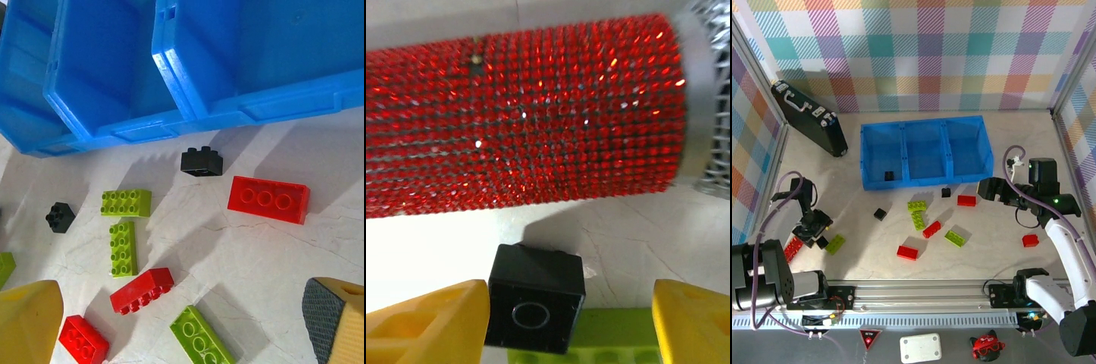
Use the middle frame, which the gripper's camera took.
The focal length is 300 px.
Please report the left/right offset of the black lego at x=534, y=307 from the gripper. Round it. Left: 0.01 m.
